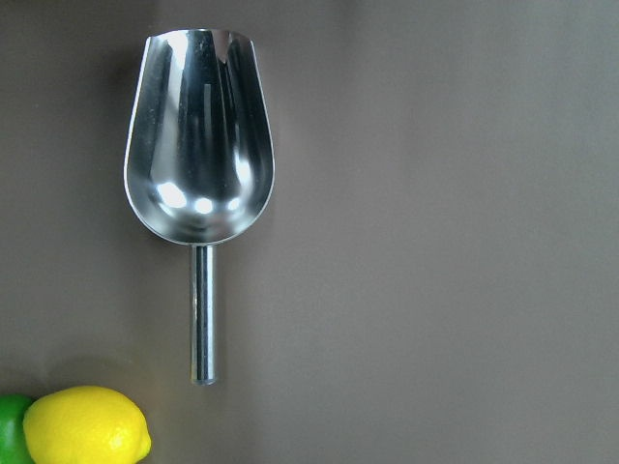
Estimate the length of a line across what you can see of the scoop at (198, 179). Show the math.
Real span: about 24.3 cm
Edge pixels: (198, 29), (198, 384)
Span in pixels = 384 - 29 = 355 px
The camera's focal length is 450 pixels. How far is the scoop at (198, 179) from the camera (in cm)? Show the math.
Depth = focal length * real span / span in pixels = 450 * 24.3 / 355 = 30.8 cm
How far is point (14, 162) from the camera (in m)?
0.331
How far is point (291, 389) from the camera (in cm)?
36.8
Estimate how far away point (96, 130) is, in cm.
32.6
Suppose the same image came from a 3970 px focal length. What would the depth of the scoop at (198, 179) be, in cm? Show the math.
Depth = focal length * real span / span in pixels = 3970 * 24.3 / 355 = 271.7 cm
